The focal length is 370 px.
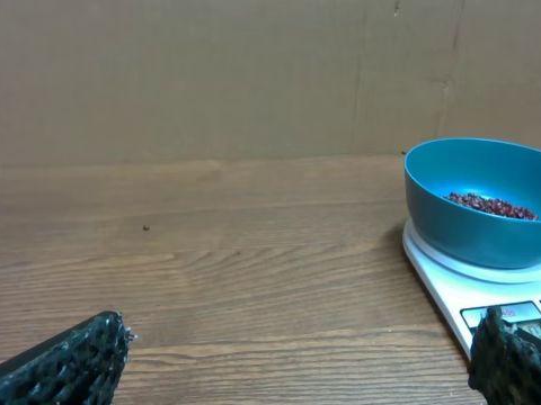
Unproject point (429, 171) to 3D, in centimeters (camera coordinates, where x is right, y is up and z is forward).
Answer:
(17.3, 3.4, 38.3)

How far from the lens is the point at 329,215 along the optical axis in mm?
453

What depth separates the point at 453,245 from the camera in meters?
0.296

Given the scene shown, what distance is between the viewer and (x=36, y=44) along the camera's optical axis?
528 mm

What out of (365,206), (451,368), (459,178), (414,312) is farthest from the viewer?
(365,206)

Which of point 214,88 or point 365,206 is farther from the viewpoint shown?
point 214,88

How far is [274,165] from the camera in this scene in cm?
58.7

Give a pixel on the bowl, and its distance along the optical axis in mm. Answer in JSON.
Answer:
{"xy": [504, 201], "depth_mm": 373}

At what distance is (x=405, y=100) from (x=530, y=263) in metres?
0.365

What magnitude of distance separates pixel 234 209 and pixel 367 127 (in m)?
0.273

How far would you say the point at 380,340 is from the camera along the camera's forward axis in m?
0.287

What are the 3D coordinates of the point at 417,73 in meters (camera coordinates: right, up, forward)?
(0.230, 0.202, 0.552)

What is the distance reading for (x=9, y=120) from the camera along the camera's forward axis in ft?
1.904

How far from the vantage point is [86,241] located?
0.426m

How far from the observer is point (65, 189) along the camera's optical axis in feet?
1.768

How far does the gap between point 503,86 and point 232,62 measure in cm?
43.5

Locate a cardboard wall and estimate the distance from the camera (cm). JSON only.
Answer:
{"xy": [225, 78], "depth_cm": 55.2}

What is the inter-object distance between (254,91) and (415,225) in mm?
335

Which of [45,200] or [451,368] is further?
[45,200]
